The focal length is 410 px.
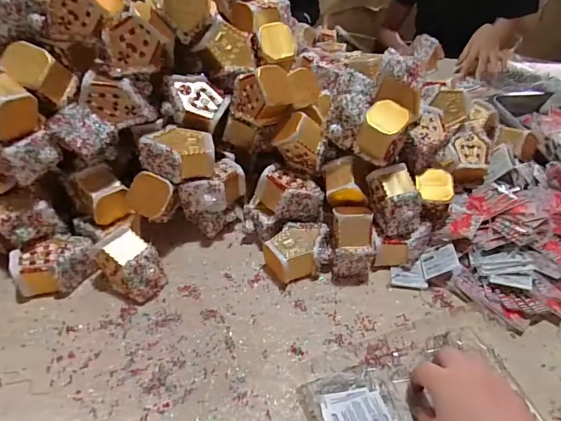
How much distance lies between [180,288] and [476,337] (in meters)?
0.348

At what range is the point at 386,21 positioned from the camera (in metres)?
1.330

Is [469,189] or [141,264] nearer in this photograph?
[141,264]

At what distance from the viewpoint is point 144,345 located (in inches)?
17.66

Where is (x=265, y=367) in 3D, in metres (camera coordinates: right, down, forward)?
(-0.014, 0.162, 0.423)

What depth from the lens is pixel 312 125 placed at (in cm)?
51.6

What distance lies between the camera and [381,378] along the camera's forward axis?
40.4 cm

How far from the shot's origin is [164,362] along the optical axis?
432 mm

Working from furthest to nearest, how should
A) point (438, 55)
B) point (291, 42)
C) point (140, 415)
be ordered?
point (438, 55), point (291, 42), point (140, 415)

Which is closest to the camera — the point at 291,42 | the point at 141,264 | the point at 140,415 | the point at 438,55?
the point at 140,415

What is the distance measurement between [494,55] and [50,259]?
1.006 m

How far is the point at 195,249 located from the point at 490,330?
376mm

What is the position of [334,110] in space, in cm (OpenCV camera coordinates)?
(6.7, -12.1, 49.1)

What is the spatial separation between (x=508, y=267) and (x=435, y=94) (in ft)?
0.822

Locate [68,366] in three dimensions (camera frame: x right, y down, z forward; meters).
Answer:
(-0.212, 0.158, 0.434)

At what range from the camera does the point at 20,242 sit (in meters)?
0.502

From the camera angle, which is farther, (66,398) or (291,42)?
(291,42)

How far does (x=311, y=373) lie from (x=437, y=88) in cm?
40.4

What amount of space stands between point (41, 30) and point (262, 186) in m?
0.300

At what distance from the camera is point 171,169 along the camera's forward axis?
501mm

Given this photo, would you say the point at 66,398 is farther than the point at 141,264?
No

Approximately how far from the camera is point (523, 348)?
1.388 ft

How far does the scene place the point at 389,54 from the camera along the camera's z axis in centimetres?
48.9
